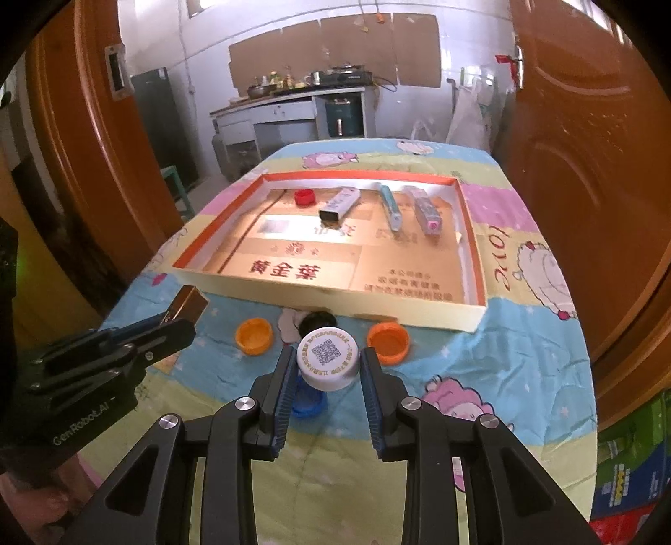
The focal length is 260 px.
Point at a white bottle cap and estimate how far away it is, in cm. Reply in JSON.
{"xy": [328, 363], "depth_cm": 11.4}
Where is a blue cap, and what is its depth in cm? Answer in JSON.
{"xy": [308, 402], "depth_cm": 16.2}
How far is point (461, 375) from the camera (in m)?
0.162
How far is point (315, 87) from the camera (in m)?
1.313
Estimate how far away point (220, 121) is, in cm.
159.7
